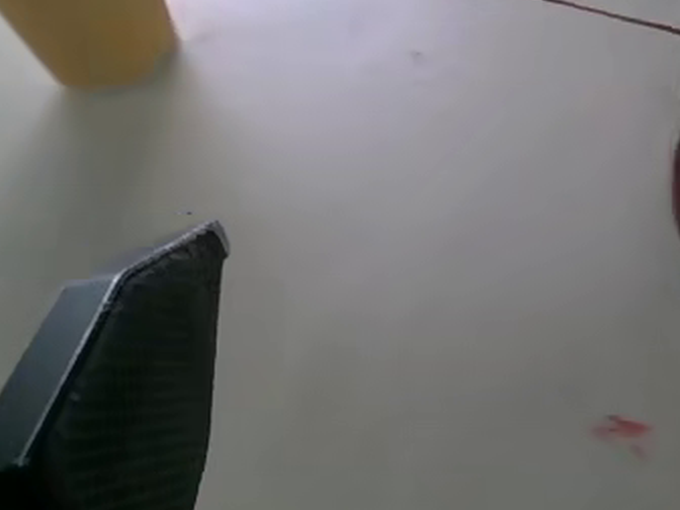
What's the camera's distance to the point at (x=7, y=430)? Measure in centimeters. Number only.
6.6
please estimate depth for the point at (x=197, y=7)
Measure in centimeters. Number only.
36.2
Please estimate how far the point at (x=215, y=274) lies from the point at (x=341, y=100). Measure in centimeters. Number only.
18.9
